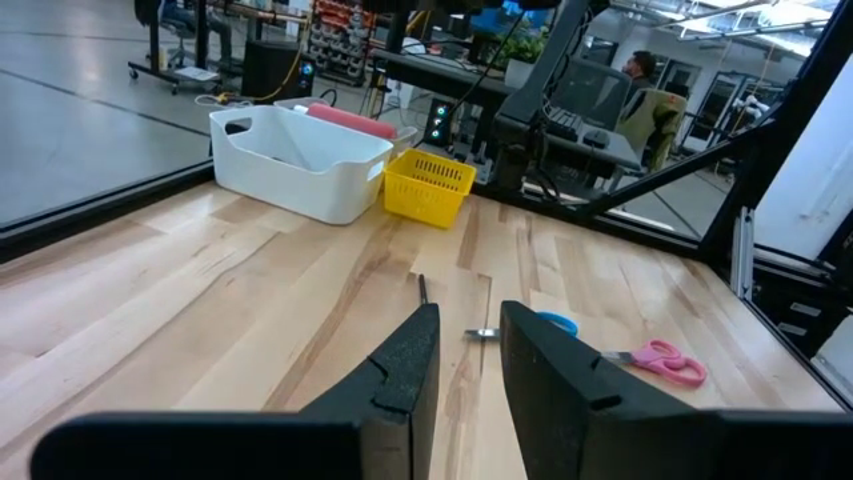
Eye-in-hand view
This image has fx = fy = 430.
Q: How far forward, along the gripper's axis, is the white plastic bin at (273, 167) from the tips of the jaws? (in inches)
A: 15.5 in
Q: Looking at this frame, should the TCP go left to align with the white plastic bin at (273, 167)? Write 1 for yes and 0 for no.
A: 1
